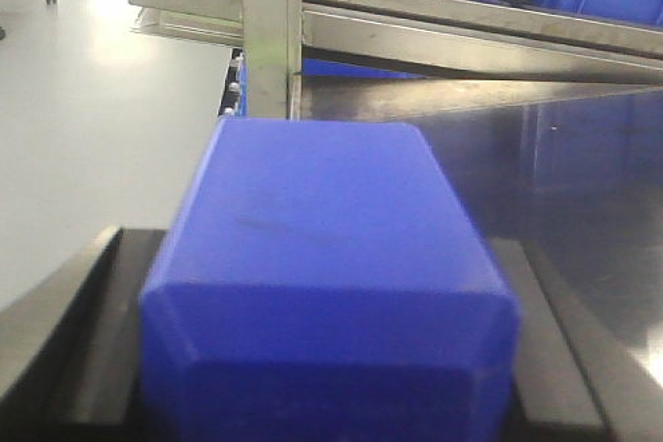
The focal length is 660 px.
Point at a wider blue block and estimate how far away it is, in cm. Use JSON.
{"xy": [330, 310], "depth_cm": 7.3}
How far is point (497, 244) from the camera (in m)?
0.107
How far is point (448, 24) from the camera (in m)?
0.760
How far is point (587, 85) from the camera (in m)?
0.742
